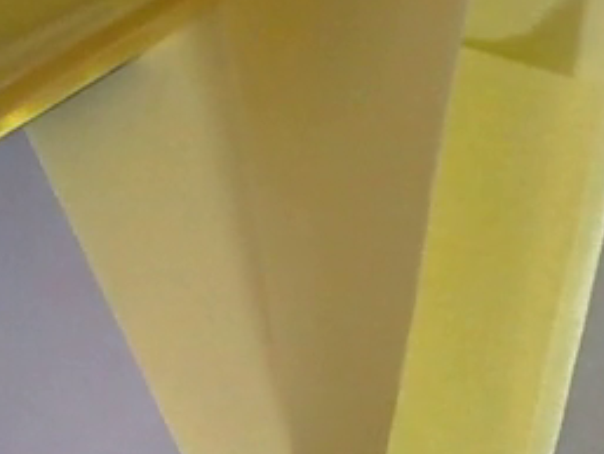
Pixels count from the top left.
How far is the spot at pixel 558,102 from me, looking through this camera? Around 0.075 m
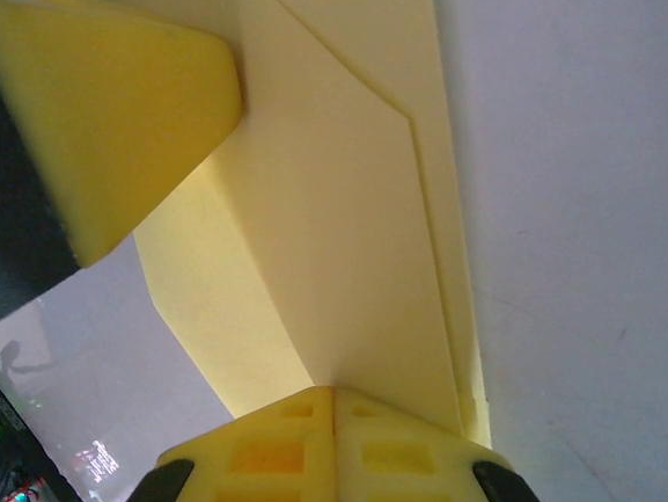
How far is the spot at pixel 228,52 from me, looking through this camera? Around 0.077 m
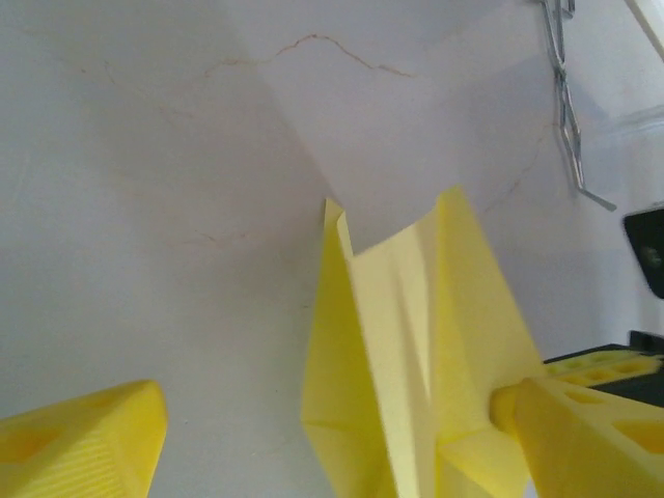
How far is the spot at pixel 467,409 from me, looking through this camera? Around 0.165 m
